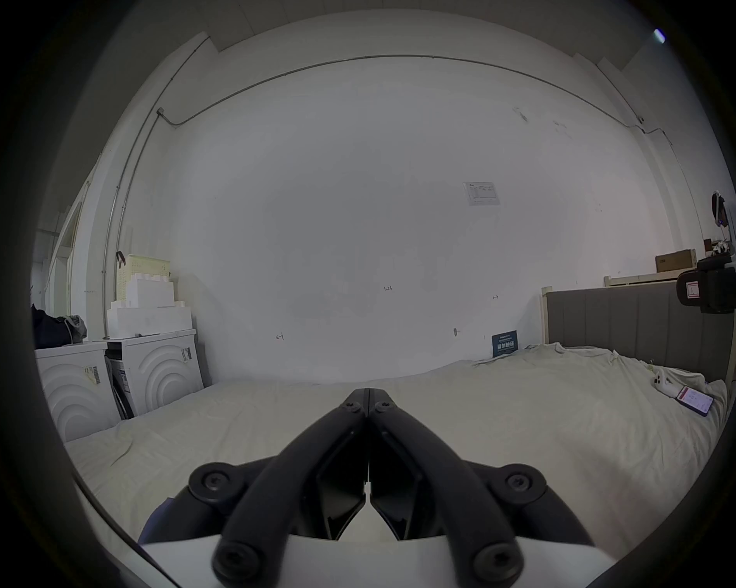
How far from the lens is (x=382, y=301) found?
3.809 ft

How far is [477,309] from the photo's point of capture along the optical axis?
1128 mm

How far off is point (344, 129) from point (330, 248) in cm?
87.0

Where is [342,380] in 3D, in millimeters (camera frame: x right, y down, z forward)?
(-142, 480, 1148)

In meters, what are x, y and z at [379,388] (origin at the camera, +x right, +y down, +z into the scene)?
(0.053, 0.424, 0.928)

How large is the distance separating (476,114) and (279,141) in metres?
1.503

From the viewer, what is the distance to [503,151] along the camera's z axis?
1.153 meters

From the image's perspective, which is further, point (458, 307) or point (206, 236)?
point (206, 236)

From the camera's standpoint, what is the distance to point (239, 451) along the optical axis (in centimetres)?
44.5

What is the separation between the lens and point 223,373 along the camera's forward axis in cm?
120.2

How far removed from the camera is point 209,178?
1284 millimetres

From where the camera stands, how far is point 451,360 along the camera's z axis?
1.120 metres

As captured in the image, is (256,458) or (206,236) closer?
(256,458)

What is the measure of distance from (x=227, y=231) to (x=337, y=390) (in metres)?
1.224

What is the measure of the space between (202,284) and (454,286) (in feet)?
5.326

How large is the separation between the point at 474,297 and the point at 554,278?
641mm

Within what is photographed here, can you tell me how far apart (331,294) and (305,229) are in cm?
41.5

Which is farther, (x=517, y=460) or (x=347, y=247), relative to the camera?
(x=347, y=247)

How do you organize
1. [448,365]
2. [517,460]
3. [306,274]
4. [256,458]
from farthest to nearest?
1. [306,274]
2. [448,365]
3. [256,458]
4. [517,460]

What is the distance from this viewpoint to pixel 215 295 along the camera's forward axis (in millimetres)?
1234

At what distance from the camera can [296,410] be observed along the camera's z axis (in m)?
0.753

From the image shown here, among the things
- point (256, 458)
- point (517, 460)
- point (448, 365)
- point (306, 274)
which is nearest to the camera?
point (517, 460)

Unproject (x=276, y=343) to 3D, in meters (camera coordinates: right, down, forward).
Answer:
(-0.530, 0.289, 1.187)
